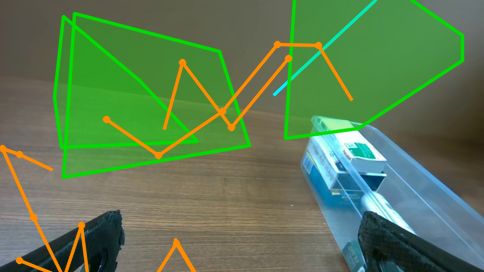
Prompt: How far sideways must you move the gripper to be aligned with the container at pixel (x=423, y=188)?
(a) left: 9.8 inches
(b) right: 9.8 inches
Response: (b)

